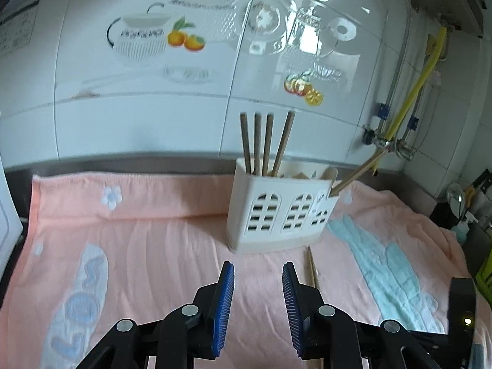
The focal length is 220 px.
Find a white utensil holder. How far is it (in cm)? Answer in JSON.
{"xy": [272, 213], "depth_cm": 33.3}
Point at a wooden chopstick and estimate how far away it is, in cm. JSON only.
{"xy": [247, 159], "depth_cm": 26.4}
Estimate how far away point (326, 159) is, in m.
0.52
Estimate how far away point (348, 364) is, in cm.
4.9
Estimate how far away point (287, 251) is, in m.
0.39
